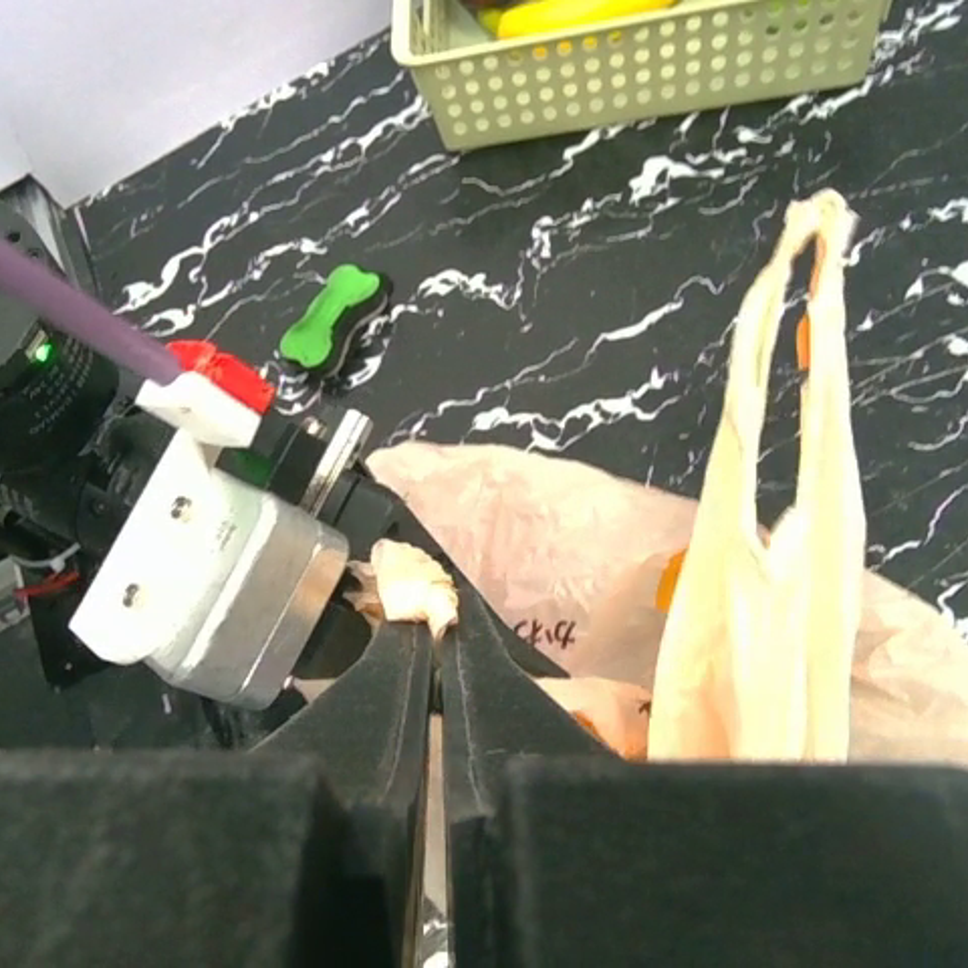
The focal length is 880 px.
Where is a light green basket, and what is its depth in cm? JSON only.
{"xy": [700, 55], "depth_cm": 51.9}
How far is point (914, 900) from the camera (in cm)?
3.1
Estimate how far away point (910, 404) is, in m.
0.447
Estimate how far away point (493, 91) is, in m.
0.543
